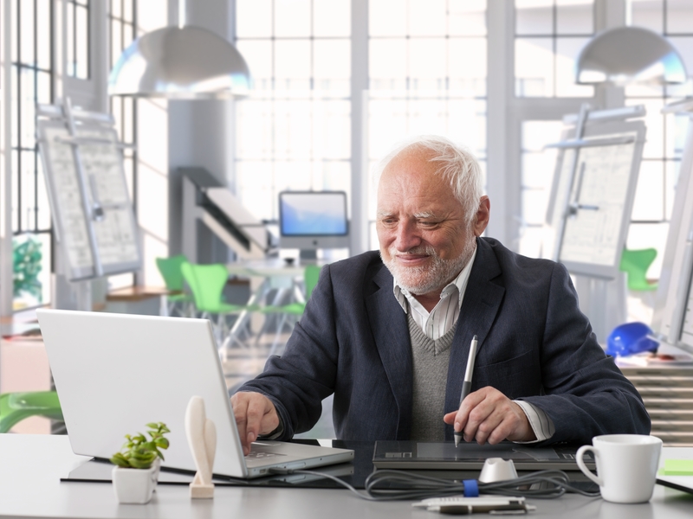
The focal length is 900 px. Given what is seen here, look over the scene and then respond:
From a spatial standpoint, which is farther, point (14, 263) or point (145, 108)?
point (145, 108)

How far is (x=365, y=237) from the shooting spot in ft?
31.9

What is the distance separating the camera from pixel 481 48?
9.95 m

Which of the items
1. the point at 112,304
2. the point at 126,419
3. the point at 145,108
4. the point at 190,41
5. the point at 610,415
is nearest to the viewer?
the point at 126,419

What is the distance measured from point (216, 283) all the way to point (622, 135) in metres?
3.34

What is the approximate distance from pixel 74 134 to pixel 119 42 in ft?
10.4

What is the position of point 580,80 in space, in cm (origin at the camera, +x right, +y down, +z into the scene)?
(144, -110, 555)

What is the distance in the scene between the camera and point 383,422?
75.6 inches

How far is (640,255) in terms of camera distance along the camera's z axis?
8.23 m

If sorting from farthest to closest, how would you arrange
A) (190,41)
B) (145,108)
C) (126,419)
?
1. (145,108)
2. (190,41)
3. (126,419)

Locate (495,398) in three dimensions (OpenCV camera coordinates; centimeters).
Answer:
(26, 24, 157)

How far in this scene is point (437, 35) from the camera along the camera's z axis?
10016 mm

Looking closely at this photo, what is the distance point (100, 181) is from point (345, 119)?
4.53 meters

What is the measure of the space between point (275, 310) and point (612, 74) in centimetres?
332

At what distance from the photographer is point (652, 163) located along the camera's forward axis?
9.52 m

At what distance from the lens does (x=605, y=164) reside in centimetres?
570

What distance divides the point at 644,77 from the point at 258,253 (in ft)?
16.1

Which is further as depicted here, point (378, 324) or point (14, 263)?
point (14, 263)

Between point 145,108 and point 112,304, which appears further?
point 145,108

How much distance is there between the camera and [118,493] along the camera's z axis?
1276 mm

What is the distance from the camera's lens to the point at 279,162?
10234 mm

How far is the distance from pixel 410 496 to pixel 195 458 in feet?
1.02

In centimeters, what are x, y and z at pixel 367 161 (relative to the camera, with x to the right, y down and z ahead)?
(24, -109, 1003)
